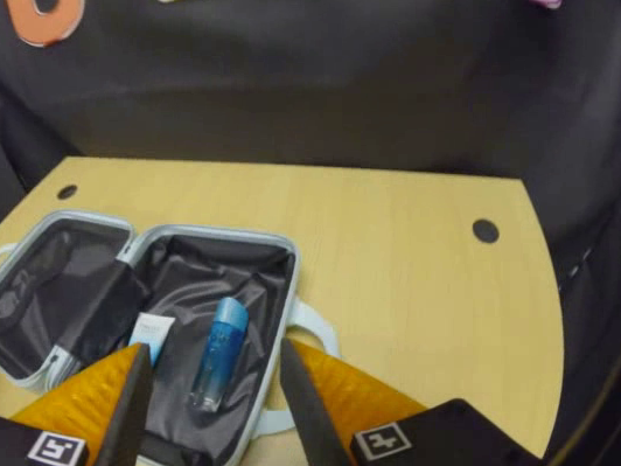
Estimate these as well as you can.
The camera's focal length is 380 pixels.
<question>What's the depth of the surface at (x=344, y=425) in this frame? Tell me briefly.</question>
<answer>3.7 inches or so.</answer>
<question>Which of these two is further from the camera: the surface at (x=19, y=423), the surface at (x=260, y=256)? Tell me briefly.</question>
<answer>The farther one is the surface at (x=260, y=256).</answer>
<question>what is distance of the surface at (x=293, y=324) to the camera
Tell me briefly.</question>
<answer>17.9 inches or so.</answer>
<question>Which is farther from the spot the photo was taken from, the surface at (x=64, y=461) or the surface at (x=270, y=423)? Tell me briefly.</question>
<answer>The surface at (x=270, y=423), by depth.</answer>
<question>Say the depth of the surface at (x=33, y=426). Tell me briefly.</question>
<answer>It's 2.5 inches away.</answer>
